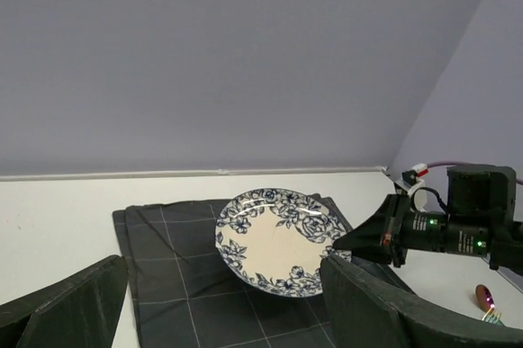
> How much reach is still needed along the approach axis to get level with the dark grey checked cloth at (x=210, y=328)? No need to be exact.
113mm
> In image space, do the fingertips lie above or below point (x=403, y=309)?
above
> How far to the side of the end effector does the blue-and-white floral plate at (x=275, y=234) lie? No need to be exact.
70mm right
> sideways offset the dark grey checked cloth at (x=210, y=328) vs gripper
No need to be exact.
33mm left
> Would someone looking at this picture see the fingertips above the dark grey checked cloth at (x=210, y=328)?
yes
